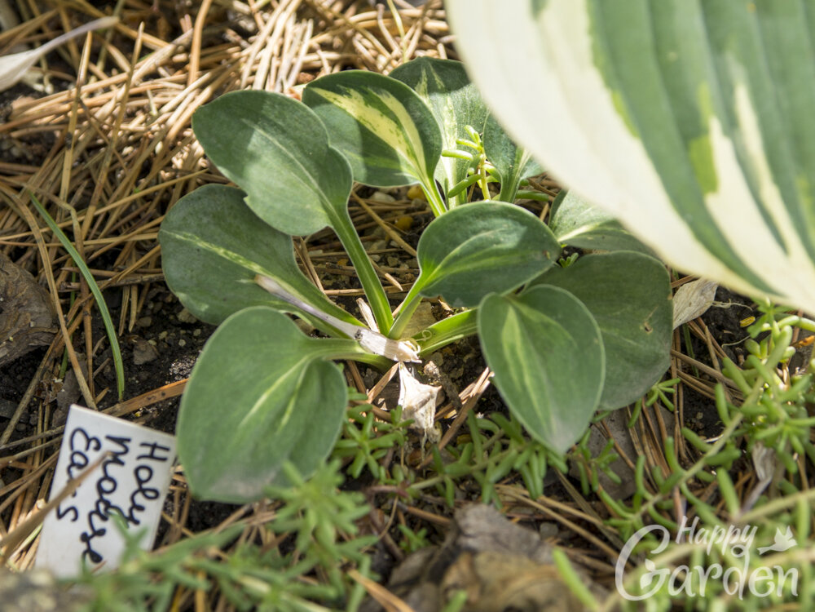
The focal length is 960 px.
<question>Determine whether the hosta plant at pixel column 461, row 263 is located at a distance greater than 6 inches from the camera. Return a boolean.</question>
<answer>true</answer>
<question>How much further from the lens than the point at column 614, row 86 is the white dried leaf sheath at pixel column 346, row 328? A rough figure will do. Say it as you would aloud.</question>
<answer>three inches</answer>
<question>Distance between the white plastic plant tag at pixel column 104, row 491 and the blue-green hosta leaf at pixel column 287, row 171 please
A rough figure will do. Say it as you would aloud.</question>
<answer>four inches</answer>
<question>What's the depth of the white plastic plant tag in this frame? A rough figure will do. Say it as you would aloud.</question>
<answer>eleven inches</answer>
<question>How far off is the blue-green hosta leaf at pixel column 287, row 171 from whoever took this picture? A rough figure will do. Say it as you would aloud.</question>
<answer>twelve inches</answer>
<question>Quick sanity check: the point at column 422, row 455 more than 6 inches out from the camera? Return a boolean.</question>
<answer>true</answer>
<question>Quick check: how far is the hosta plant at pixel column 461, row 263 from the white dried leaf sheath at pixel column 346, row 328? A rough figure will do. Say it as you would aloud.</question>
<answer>two inches</answer>
